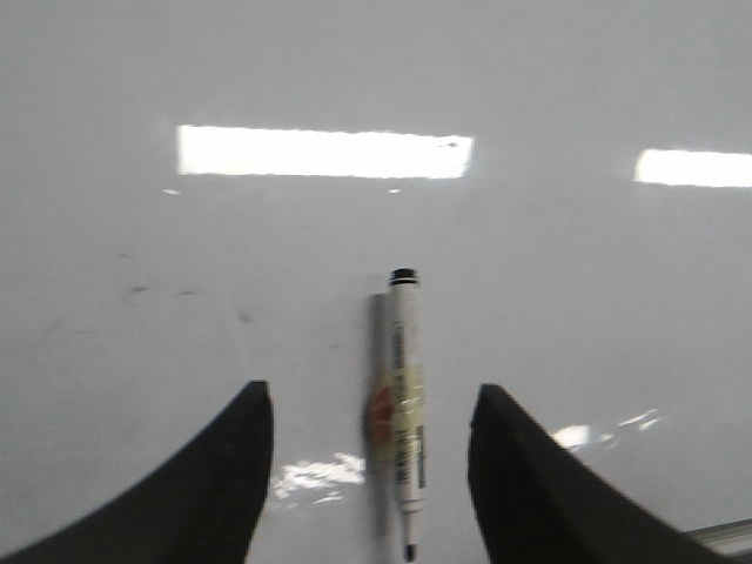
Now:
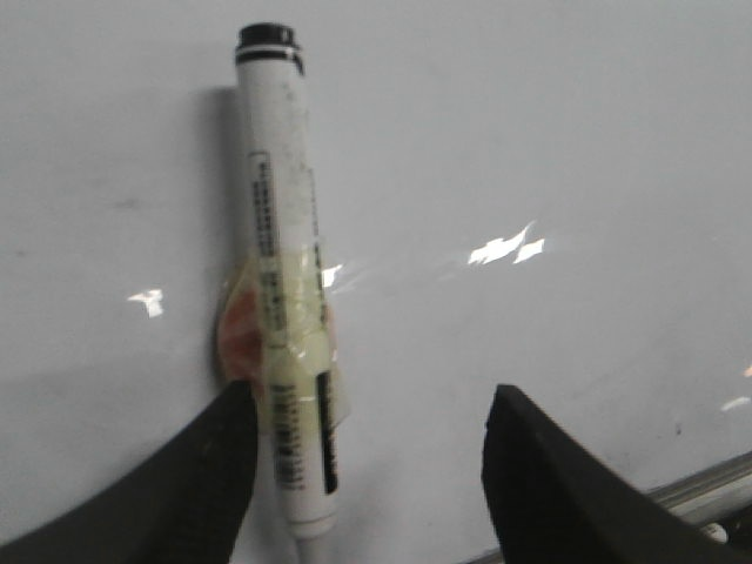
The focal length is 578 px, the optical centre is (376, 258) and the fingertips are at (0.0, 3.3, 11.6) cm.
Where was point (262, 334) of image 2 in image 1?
[392, 406]
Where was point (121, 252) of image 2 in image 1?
[329, 368]
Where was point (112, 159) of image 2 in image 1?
[331, 325]
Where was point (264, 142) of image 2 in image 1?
[401, 317]
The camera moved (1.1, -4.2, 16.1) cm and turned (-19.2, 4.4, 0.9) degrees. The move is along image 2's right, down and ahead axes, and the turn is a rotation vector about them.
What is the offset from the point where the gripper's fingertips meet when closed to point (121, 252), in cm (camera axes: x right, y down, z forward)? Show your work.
Match in image 1: (329, 368)
Lens distortion: small
Corrected for the turn = (329, 368) rotated by (19.2, -4.4, -0.9) degrees = (284, 173)
Shift in x = 284 − 121 = 163 px
Pixels from centre = 284 − 376 = -92 px
Depth = (focal length × move right − pixels from centre × move ahead) ÷ shift = (578 × 1.1 − (-92) × 16.1) ÷ 163 = (635.8 − (-1481.2)) ÷ 163 = 2117 ÷ 163 = 13.0 cm
Right of the camera = (x − centre x) × depth ÷ focal length = (121 − 376) × 13.0 ÷ 578 = -5.7 cm
Down from the camera = (y − centre y) × depth ÷ focal length = (252 − 258) × 13.0 ÷ 578 = -0.1 cm
Offset = (right, down, depth) − fingertips = (-5.7, -0.1, 13.0) − (0.0, 3.3, 11.6) = (-5.7, -3.4, 1.4) cm
Between the fingers? no
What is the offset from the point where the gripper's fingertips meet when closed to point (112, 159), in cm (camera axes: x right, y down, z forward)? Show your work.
Match in image 1: (331, 325)
Lens distortion: small
Corrected for the turn = (331, 325) rotated by (19.2, -4.4, -0.9) degrees = (284, 130)
Shift in x = 284 − 112 = 172 px
Pixels from centre = 284 − 376 = -92 px
Depth = (focal length × move right − pixels from centre × move ahead) ÷ shift = (578 × 1.1 − (-92) × 16.1) ÷ 172 = (635.8 − (-1481.2)) ÷ 172 = 2117 ÷ 172 = 12.3 cm
Right of the camera = (x − centre x) × depth ÷ focal length = (112 − 376) × 12.3 ÷ 578 = -5.6 cm
Down from the camera = (y − centre y) × depth ÷ focal length = (159 − 258) × 12.3 ÷ 578 = -2.1 cm
Offset = (right, down, depth) − fingertips = (-5.6, -2.1, 12.3) − (0.0, 3.3, 11.6) = (-5.6, -5.4, 0.7) cm
Between the fingers? no
